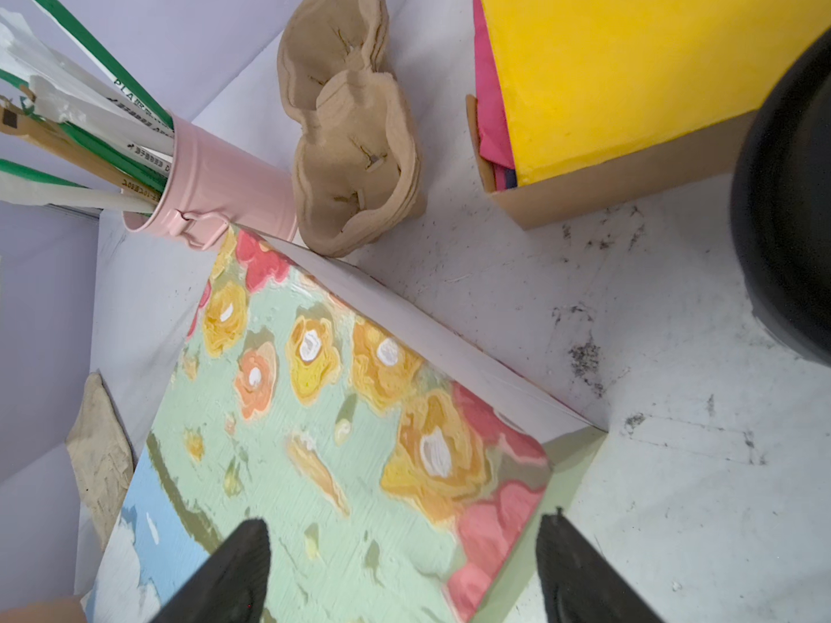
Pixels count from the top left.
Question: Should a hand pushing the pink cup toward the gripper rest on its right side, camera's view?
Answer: no

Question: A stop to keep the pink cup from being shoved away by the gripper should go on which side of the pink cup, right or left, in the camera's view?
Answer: left

